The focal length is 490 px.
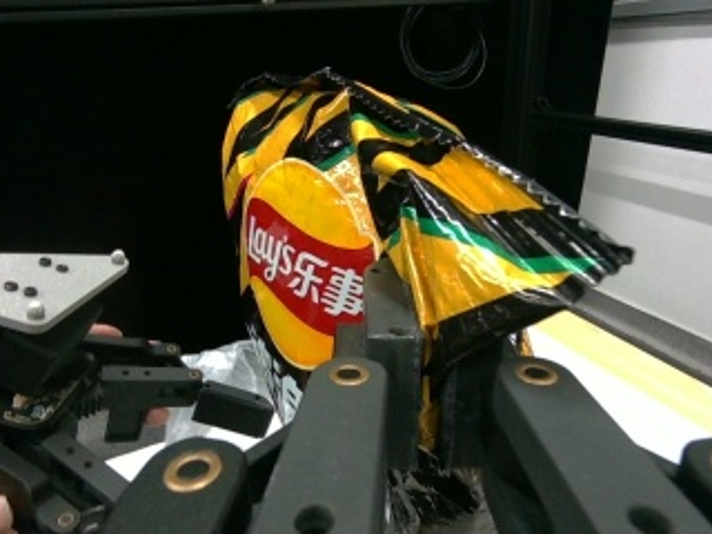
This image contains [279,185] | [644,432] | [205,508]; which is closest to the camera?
[205,508]

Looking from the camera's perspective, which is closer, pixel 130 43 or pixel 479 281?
pixel 479 281

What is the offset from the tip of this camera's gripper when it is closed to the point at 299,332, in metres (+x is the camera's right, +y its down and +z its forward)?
(-0.029, 0.012, 0.028)

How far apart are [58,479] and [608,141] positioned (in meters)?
1.592

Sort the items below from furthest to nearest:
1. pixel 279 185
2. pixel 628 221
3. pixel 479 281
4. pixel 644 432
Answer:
pixel 628 221
pixel 644 432
pixel 279 185
pixel 479 281

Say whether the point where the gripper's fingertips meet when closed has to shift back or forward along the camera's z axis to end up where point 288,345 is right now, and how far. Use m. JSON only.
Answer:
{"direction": "forward", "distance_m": 0.033}

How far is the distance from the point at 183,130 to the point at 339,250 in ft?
3.522

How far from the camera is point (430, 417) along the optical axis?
88 mm

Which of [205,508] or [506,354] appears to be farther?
[506,354]

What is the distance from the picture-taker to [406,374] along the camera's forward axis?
0.262 feet

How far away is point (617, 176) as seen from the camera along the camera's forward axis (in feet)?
4.705

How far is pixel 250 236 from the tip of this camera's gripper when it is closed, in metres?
0.072

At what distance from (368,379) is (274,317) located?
86mm

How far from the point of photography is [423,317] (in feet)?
0.281

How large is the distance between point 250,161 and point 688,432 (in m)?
0.427

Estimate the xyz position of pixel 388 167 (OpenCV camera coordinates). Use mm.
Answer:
(7, -21, 103)

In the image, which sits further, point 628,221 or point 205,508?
point 628,221

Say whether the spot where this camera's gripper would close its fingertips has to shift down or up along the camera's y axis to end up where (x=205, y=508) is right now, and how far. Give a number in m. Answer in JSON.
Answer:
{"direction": "down", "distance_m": 0.019}

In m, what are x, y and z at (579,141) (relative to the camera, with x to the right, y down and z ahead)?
(0.601, -0.338, 1.276)

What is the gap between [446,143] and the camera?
10.5cm

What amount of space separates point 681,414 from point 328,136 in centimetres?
44.7

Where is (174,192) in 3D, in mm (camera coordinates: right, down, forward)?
(-414, -171, 1118)

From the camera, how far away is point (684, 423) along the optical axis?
40.6cm

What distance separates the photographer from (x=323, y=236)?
0.128m

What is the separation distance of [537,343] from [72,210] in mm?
973

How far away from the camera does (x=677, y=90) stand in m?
1.221

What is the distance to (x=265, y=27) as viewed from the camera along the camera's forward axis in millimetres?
1089
